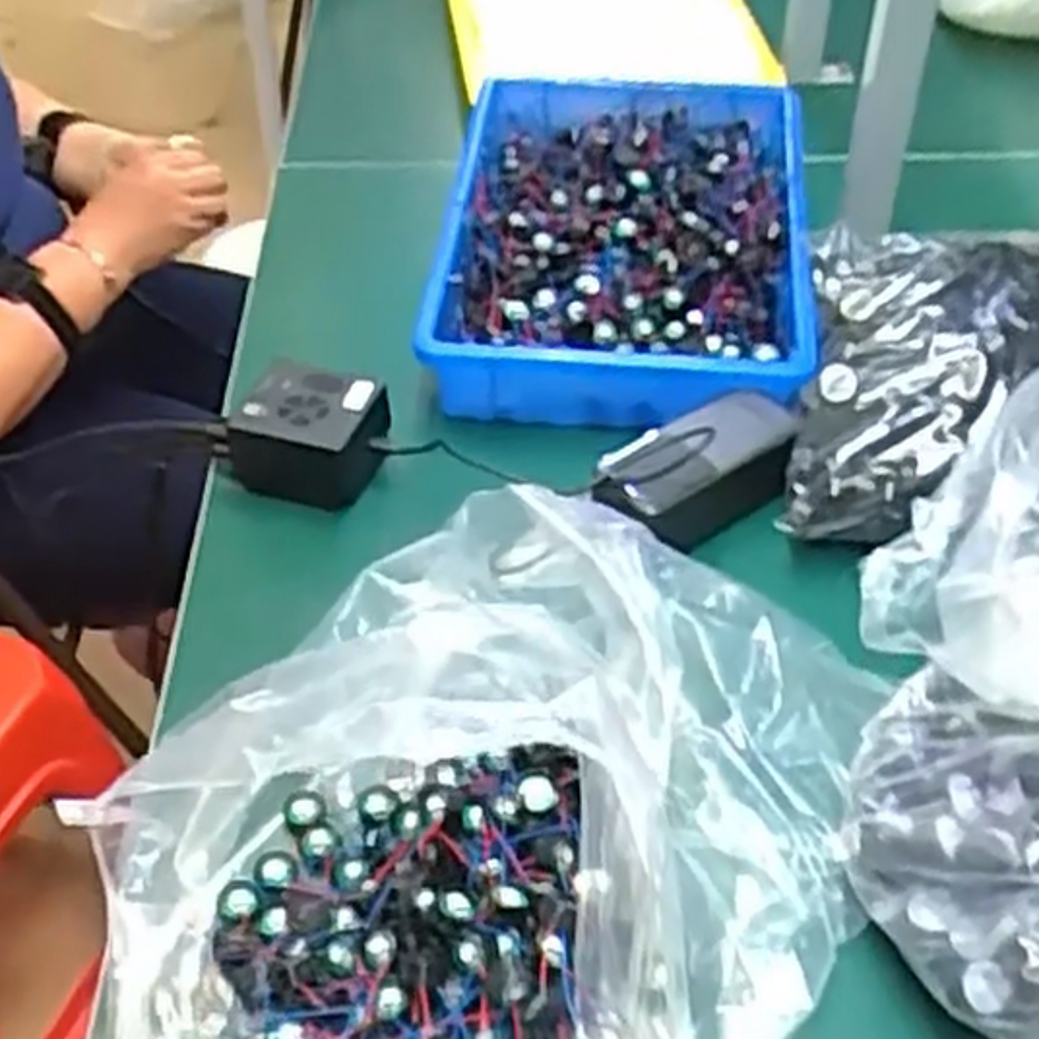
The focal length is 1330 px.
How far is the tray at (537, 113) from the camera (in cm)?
92.8
